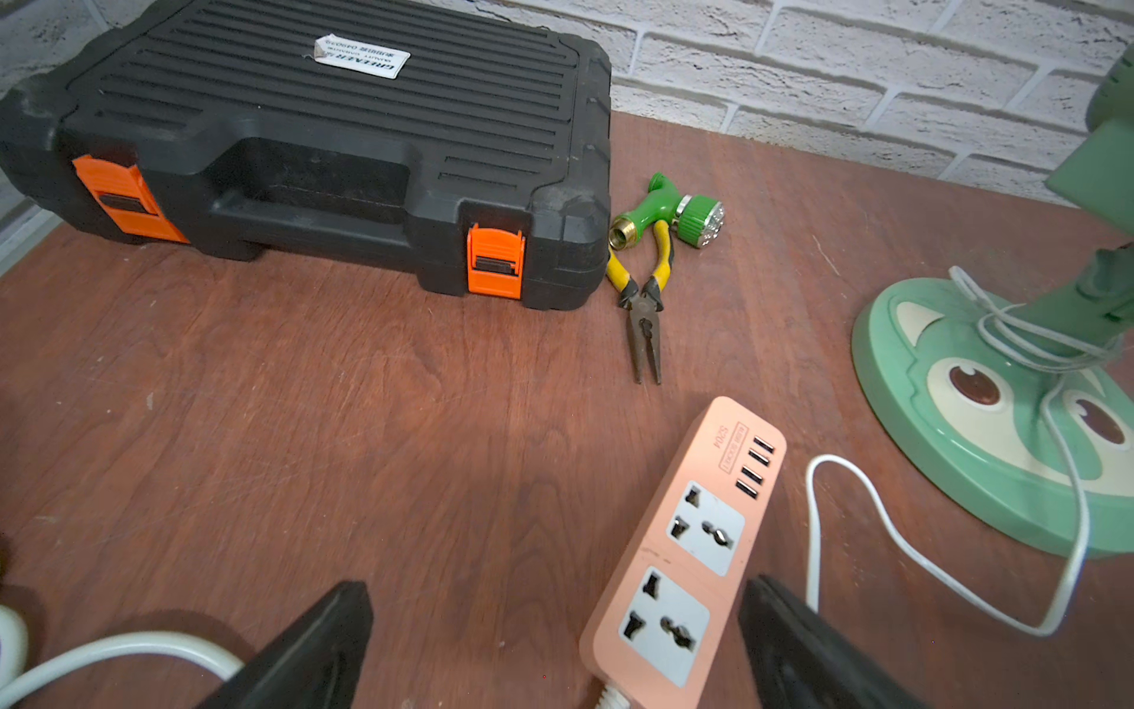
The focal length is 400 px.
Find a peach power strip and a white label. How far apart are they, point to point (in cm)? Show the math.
Peach power strip: at (655, 626), depth ≈ 17.6 cm
White label: at (375, 60), depth ≈ 28.8 cm
Offset in the image plane ≈ 36.0 cm
Depth offset = 28.8 − 17.6 = 11.2 cm
Straight-line distance = √(offset in the image plane² + depth offset²) = √(36.0² + 11.2²) = 37.7 cm
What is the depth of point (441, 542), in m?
0.207
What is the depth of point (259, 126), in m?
0.248
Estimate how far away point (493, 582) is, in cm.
20.2
